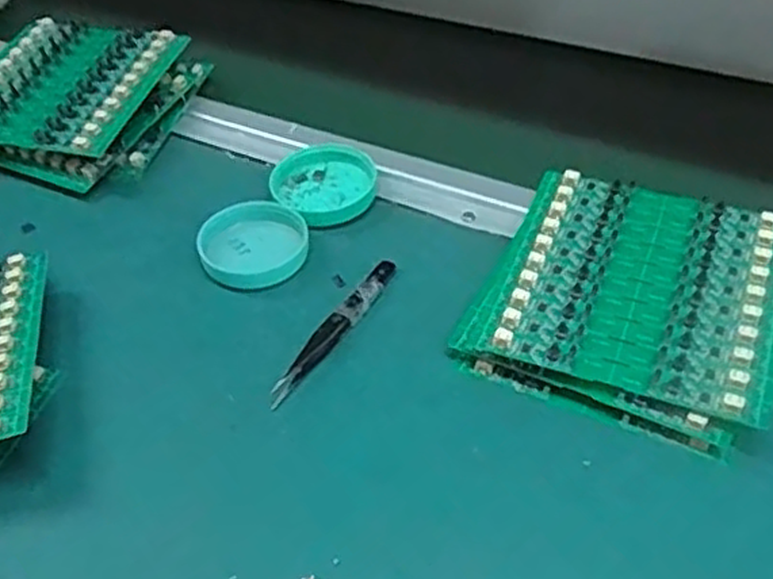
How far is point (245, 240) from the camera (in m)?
0.470
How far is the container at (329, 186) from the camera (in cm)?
50.8
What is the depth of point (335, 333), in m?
0.425
